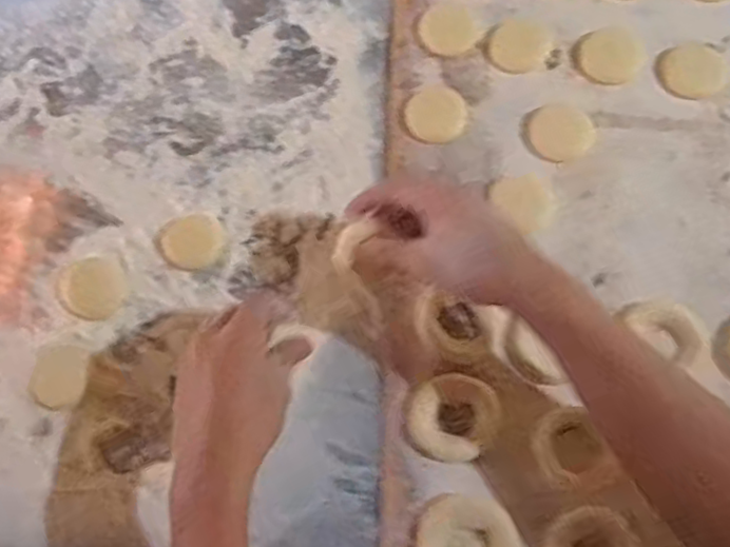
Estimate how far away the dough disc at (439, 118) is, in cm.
61.3
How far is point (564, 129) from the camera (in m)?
0.597
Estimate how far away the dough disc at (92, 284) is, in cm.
57.3
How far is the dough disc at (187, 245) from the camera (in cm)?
59.1
